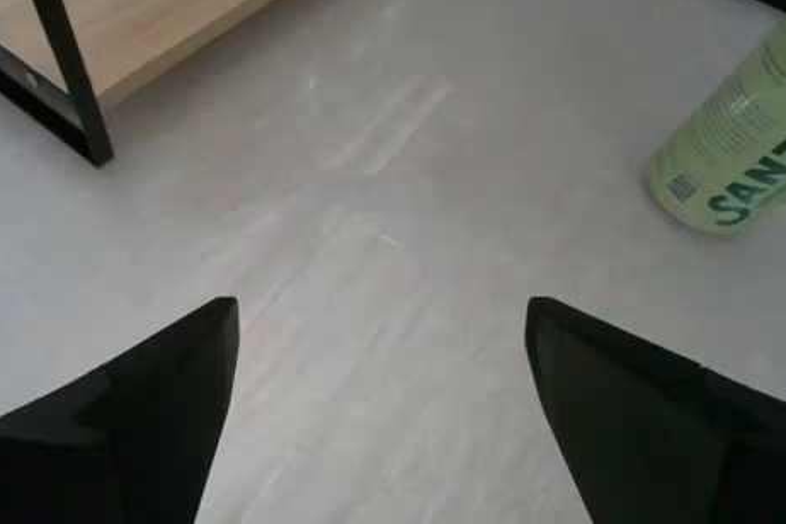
> The can is the target. How far do I shift sideways and vertically to align?
A) left by 19.2 centimetres / up by 1.3 centimetres B) right by 19.2 centimetres / up by 1.3 centimetres
B) right by 19.2 centimetres / up by 1.3 centimetres
> remaining TCP advance to the can?
A) 8.9 centimetres B) 15.0 centimetres C) 25.1 centimetres
B) 15.0 centimetres
